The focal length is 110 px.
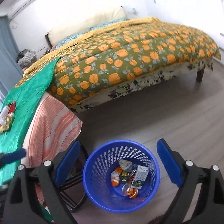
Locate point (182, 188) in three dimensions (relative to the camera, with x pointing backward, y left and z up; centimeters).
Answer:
(-4.2, -4.3, -4.8)

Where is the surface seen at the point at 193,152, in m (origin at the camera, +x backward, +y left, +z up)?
(-0.431, -0.454, -0.228)

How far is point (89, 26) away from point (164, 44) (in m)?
1.901

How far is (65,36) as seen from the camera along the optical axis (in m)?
1.567

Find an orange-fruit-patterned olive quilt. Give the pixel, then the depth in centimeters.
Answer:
(134, 56), 41.7 centimeters

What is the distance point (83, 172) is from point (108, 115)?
508 mm

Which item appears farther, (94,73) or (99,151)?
(94,73)

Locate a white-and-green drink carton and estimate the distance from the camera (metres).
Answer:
(140, 177), 0.373 metres

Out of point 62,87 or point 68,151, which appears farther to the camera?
point 62,87

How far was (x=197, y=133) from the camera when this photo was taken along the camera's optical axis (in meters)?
0.486

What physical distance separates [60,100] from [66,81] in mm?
93

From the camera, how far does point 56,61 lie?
530 millimetres

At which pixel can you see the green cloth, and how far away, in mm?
[26,100], 361 mm

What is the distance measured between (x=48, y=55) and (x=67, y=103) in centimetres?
90.6

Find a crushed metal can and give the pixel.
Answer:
(126, 187)

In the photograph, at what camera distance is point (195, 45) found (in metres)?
0.386

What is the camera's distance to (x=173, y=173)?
66 mm

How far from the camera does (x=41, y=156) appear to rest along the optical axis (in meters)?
0.221

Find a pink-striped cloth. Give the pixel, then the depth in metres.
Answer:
[53,123], 0.327 metres

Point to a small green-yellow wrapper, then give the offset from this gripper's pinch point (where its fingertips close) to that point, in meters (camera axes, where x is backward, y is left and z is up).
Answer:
(124,175), offset (-0.328, -0.052, -0.277)

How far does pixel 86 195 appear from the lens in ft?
1.479

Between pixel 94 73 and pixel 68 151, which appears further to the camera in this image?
pixel 94 73

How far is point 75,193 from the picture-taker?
482mm
